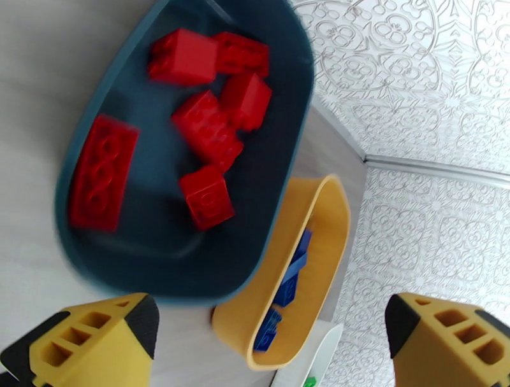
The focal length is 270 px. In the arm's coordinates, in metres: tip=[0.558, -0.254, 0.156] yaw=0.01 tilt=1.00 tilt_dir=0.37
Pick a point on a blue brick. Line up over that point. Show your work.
Blue brick: at (285, 295)
Going straight down, the gripper lands at: (109, 240)
Error right in the image ≈ 0.211 m
Error up in the image ≈ -0.136 m
Image right, in the arm's axes = (cos(yaw), sin(yaw)) = (cos(0.01), sin(0.01)) = (1.000, 0.010)
Image up, in the arm's axes = (-sin(yaw), cos(yaw)) = (-0.010, 1.000)
Move = error right · image right + error up · image up = 0.211 · (1.000, 0.010) + (-0.136) · (-0.010, 1.000) = (0.212, -0.134) m
New position = tip + move = (0.558, -0.254) + (0.212, -0.134) = (0.770, -0.388) m
Distance to move = √(0.212² + (-0.134)²) = 0.251 m
Lined up before the move (within 0.02 m)? 0.251 ≥ 0.02, so no
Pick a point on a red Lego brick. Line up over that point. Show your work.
Red Lego brick: at (101, 170)
Going straight down, the gripper lands at: (109, 240)
Error right in the image ≈ -0.007 m
Error up in the image ≈ 0.051 m
Image right, in the arm's axes = (cos(yaw), sin(yaw)) = (cos(0.01), sin(0.01)) = (1.000, 0.010)
Image up, in the arm's axes = (-sin(yaw), cos(yaw)) = (-0.010, 1.000)
Move = error right · image right + error up · image up = -0.007 · (1.000, 0.010) + 0.051 · (-0.010, 1.000) = (-0.008, 0.051) m
New position = tip + move = (0.558, -0.254) + (-0.008, 0.051) = (0.550, -0.203) m
Distance to move = √((-0.008)² + 0.051²) = 0.052 m
Lined up before the move (within 0.02 m)? 0.052 ≥ 0.02, so no
